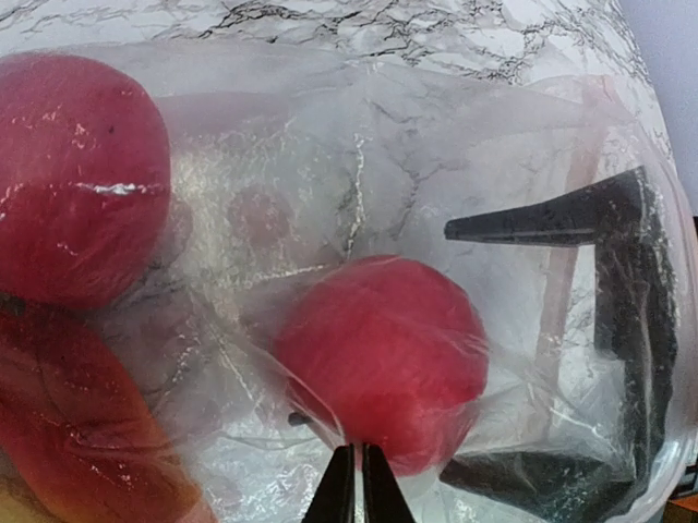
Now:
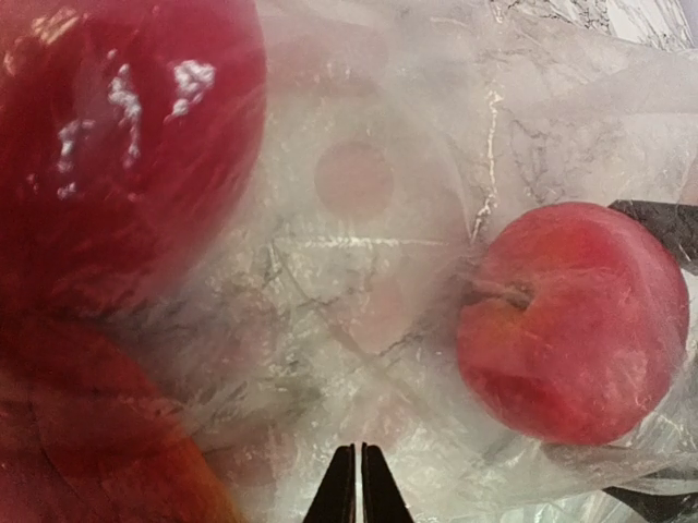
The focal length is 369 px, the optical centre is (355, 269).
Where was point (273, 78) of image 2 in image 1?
[167, 114]
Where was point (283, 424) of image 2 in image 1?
[195, 369]
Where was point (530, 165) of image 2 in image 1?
[399, 146]
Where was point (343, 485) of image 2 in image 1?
on the gripper
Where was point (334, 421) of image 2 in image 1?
[235, 367]
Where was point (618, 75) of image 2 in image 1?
[512, 53]
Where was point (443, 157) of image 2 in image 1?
[307, 152]
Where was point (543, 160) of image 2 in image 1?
[414, 141]
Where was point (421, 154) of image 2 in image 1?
[287, 152]
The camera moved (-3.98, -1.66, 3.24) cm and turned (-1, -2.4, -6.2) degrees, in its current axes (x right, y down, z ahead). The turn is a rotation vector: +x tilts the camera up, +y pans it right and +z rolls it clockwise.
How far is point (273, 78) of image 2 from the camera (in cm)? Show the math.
Match in image 1: (167, 114)
Lens distortion: too large to triangulate
Depth by eye ≈ 9.8 cm
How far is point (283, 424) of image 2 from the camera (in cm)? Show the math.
Match in image 1: (195, 369)
Lens distortion: too large to triangulate
Depth by eye ≈ 10.5 cm
